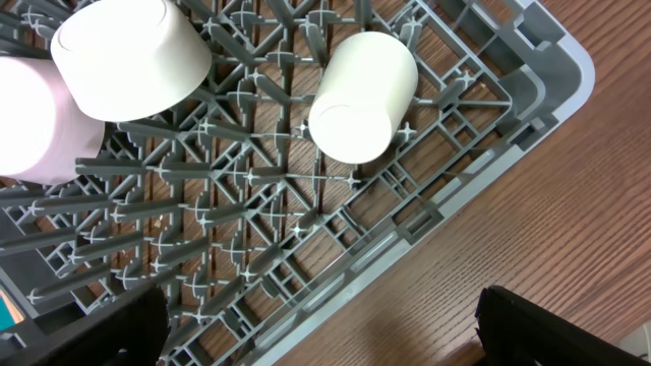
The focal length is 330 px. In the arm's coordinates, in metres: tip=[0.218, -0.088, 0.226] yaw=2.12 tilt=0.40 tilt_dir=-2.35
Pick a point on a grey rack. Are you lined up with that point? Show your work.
Grey rack: pixel (254, 296)
Where the gripper would land: (346, 208)
Offset right in the image ~ -0.096 m
Offset up in the image ~ -0.095 m
Image right, in the arm's axes = (cos(yaw), sin(yaw)) = (cos(2.12), sin(2.12)) = (-0.522, 0.853)
Image up, in the arm's axes = (-sin(yaw), cos(yaw)) = (-0.853, -0.522)
Move = offset right * image right + offset up * image up = -0.096 * (-0.522, 0.853) + (-0.095) * (-0.853, -0.522) = (0.131, -0.032) m
New position = tip + move = (0.218, -0.088) + (0.131, -0.032) = (0.349, -0.120) m
Length of the move = sqrt(0.131**2 + (-0.032)**2) = 0.135 m
Lined up (within 0.02 m)? 0.135 >= 0.02, so no
